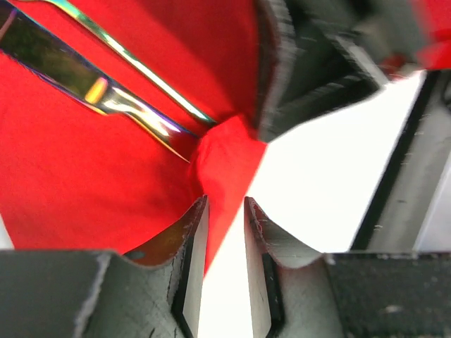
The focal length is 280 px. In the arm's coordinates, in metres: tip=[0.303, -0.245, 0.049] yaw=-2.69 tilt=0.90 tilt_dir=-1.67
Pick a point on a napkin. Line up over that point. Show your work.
Napkin: at (84, 183)
Where the gripper would land: (196, 192)
Offset right in the picture ≈ -0.063 m
Offset up in the picture ≈ 0.013 m
Picture right, in the arm's axes = (cos(yaw), sin(yaw)) = (cos(-2.69), sin(-2.69)) = (-0.900, -0.436)
Picture up, in the arm's axes = (-sin(yaw), cos(yaw)) = (0.436, -0.900)
Move = offset right * picture right + offset up * picture up = -0.063 * (-0.900, -0.436) + 0.013 * (0.436, -0.900) = (0.062, 0.016) m
Goal = tip + move = (0.303, -0.245) + (0.062, 0.016) = (0.365, -0.229) m
Distance to move = sqrt(0.062^2 + 0.016^2) = 0.064 m
Lined up already (within 0.02 m)? 0.064 >= 0.02, so no
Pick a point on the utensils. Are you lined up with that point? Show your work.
Utensils: at (105, 92)
Where the gripper would land: (196, 192)
Offset right in the picture ≈ -0.050 m
Offset up in the picture ≈ 0.059 m
Picture right, in the arm's axes = (cos(yaw), sin(yaw)) = (cos(-2.69), sin(-2.69)) = (-0.900, -0.436)
Picture up, in the arm's axes = (-sin(yaw), cos(yaw)) = (0.436, -0.900)
Move = offset right * picture right + offset up * picture up = -0.050 * (-0.900, -0.436) + 0.059 * (0.436, -0.900) = (0.071, -0.031) m
Goal = tip + move = (0.303, -0.245) + (0.071, -0.031) = (0.374, -0.276) m
Distance to move = sqrt(0.071^2 + (-0.031)^2) = 0.077 m
Lined up (within 0.02 m)? 0.077 >= 0.02, so no
